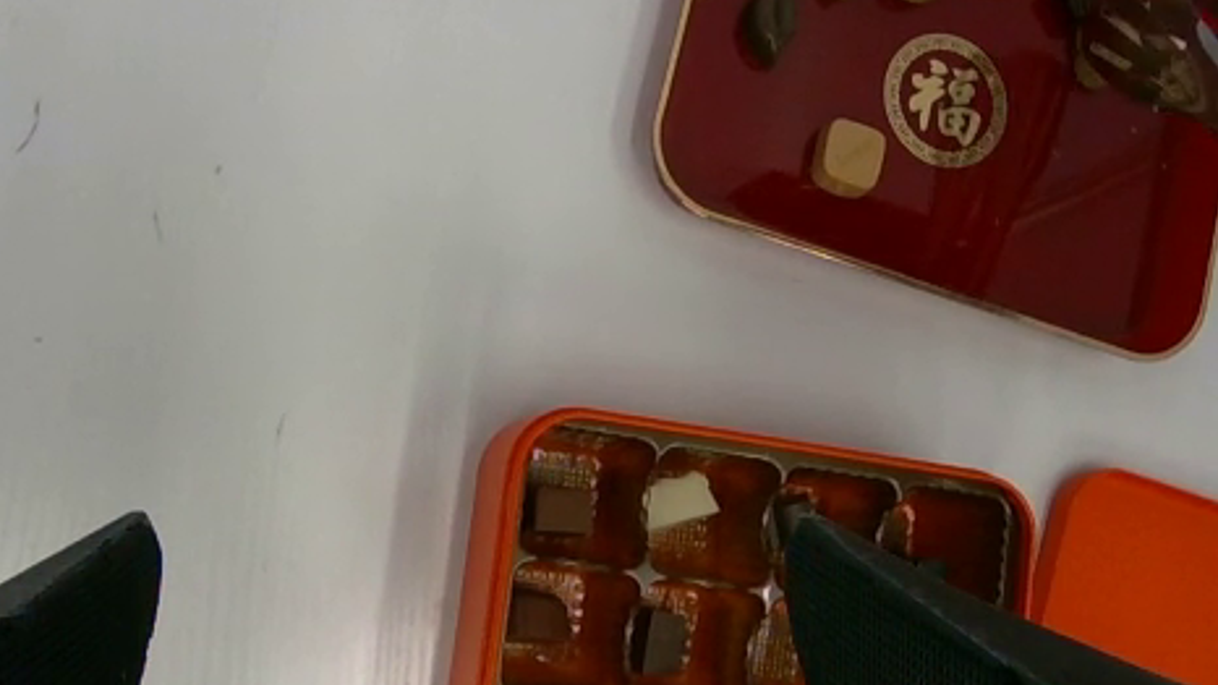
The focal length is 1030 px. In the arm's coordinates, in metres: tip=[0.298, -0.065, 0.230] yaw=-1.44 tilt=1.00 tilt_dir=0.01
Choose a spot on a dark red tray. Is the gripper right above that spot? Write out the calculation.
Dark red tray: pixel (1080, 231)
Where the gripper would land: (365, 542)
Offset right in the picture ≈ 0.289 m
Offset up in the picture ≈ 0.125 m
Picture right, in the arm's axes = (cos(yaw), sin(yaw)) = (cos(-1.44), sin(-1.44)) = (0.130, -0.991)
Picture up, in the arm's axes = (-sin(yaw), cos(yaw)) = (0.991, 0.130)
Move = offset right × picture right + offset up × picture up = 0.289 × (0.130, -0.991) + 0.125 × (0.991, 0.130) = (0.161, -0.270) m
New position = tip + move = (0.298, -0.065) + (0.161, -0.270) = (0.459, -0.335) m
Distance to move = √(0.161² + (-0.270)²) = 0.314 m
Lined up (within 0.02 m)? 0.314 ≥ 0.02, so no
